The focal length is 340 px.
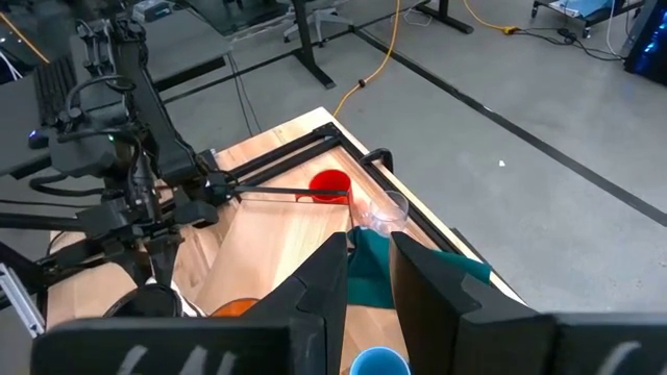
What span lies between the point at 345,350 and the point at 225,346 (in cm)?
58.1

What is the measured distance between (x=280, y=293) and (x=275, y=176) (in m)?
0.802

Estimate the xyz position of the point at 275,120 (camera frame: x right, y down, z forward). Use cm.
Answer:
(-47.5, -50.4, 252.5)

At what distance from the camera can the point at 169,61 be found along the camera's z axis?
1065mm

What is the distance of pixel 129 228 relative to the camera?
0.413 metres

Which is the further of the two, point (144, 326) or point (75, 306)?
point (75, 306)

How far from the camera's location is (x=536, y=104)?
2.276 meters

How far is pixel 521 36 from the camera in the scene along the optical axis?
2.904m

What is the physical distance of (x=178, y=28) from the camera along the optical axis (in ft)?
4.021

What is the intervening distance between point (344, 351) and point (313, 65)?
8.823 ft

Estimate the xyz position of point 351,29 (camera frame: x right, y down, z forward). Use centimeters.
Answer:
(12.4, -159.7, 340.4)

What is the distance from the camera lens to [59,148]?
0.391m

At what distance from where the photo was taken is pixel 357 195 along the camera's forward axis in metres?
0.776

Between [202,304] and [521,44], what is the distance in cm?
322.2

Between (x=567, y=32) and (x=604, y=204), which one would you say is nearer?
(x=604, y=204)

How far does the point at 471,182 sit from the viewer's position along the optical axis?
6.209ft

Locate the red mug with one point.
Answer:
(332,188)

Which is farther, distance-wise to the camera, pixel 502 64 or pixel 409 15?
pixel 409 15
